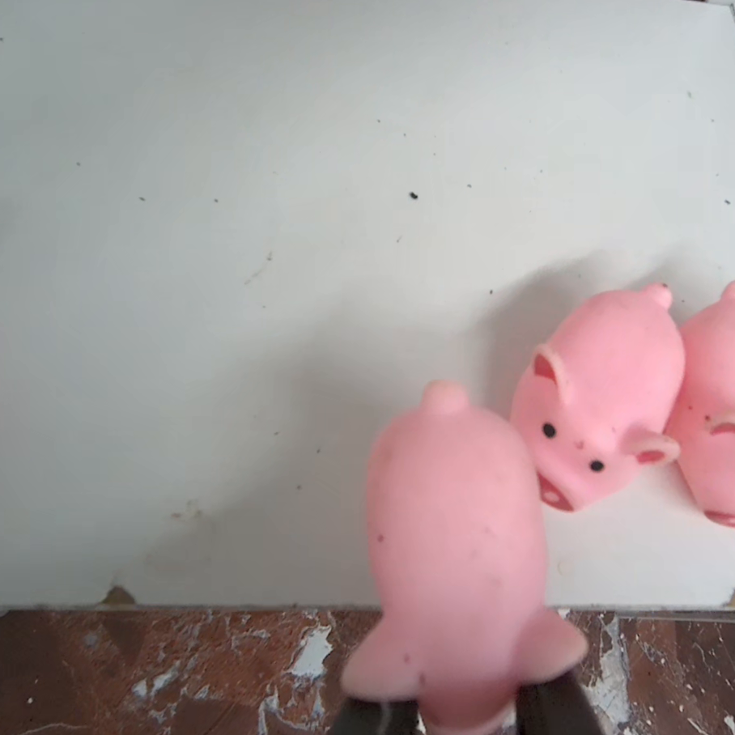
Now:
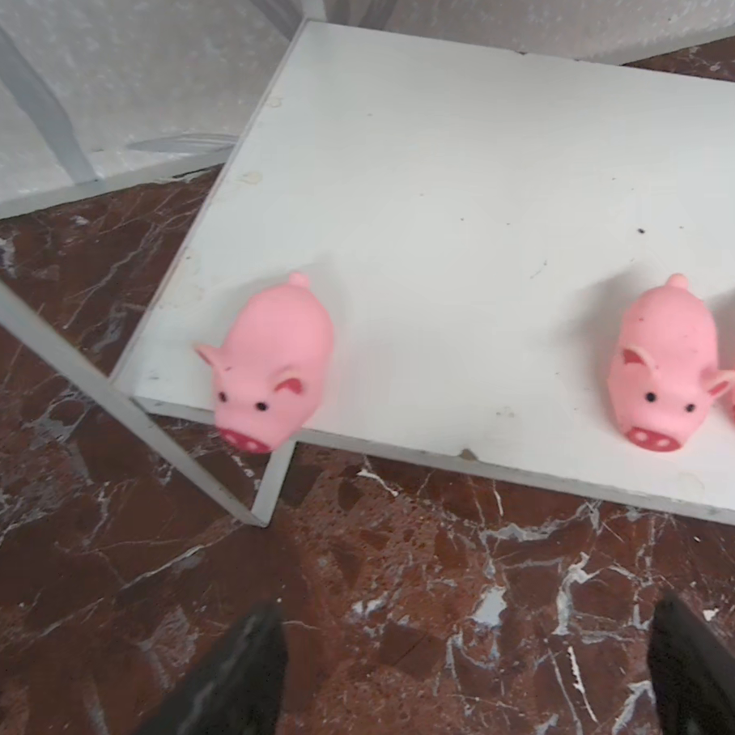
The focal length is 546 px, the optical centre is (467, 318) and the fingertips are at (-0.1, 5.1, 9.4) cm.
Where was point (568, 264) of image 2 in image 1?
[304, 256]
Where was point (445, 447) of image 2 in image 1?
[80, 590]
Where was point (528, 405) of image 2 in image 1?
[227, 494]
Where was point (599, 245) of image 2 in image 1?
[353, 223]
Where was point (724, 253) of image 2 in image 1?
[524, 220]
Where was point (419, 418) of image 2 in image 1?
[37, 545]
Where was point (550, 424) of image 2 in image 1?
[259, 519]
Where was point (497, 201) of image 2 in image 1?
[204, 165]
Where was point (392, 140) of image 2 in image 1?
[37, 77]
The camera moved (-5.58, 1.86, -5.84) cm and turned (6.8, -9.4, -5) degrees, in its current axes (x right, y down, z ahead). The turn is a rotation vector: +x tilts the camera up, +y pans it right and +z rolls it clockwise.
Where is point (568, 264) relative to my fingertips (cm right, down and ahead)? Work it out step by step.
Same point in image 1: (304, 256)
Lens distortion: small
With the camera's turn undone = (304, 256) rotated by (-6.8, 9.4, 5) degrees = (402, 313)
Disparity in x = 402 - 568 = -166 px
Pixels from centre = 402 - 467 = -65 px
Depth = (focal length * move right - pixels from centre * move ahead) / disparity = (546 * (-5.58) - (-65) * (-5.84)) / (-166) = (-3046.68 - 379.6) / (-166) = -3426.28 / (-166) = 20.6 cm
Right of the camera = (x - centre x) * depth / focal length = (568 - 467) * 20.6 / 546 = 3.8 cm
Down from the camera = (y - centre y) * depth / focal length = (264 - 318) * 20.6 / 546 = -2.0 cm
From the fingertips = (right, down, depth) - fingertips = (3.8, -2.0, 20.6) - (-0.1, 5.1, 9.4) = (3.9, -7.1, 11.2) cm
Would the fingertips close on that exact spot? no
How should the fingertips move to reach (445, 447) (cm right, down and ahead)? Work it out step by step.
Same point in image 1: (80, 590)
Lens distortion: small
With the camera's turn undone = (80, 590) rotated by (-6.8, 9.4, 5) degrees = (160, 613)
Disparity in x = 160 - 445 = -285 px
Pixels from centre = 160 - 467 = -307 px
Depth = (focal length * move right - pixels from centre * move ahead) / disparity = (546 * (-5.58) - (-307) * (-5.84)) / (-285) = (-3046.68 - 1792.88) / (-285) = -4839.56 / (-285) = 17.0 cm
Right of the camera ≈ -0.7 cm
Down from the camera ≈ 3.8 cm
From the fingertips = (right, down, depth) - fingertips = (-0.7, 3.8, 17.0) - (-0.1, 5.1, 9.4) = (-0.6, -1.3, 7.6) cm
Would the fingertips close on that exact spot? no
